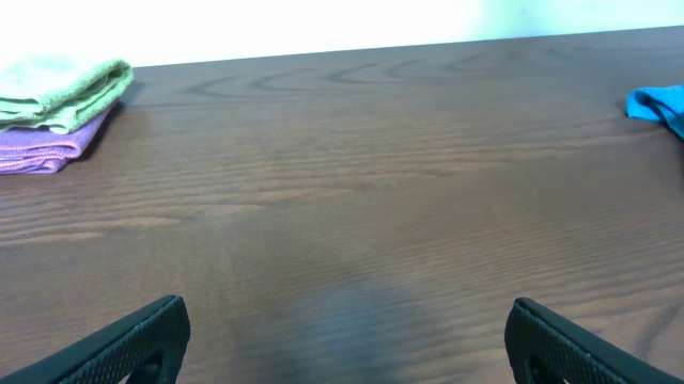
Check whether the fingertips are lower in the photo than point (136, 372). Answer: No
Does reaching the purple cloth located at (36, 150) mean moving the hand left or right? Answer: Left
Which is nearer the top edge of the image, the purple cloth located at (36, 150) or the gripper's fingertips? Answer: The purple cloth located at (36, 150)
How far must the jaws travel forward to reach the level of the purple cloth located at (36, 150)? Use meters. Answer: 0.25 m
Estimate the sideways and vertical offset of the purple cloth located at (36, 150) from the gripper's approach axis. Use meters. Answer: 0.30 m to the left, 0.04 m down
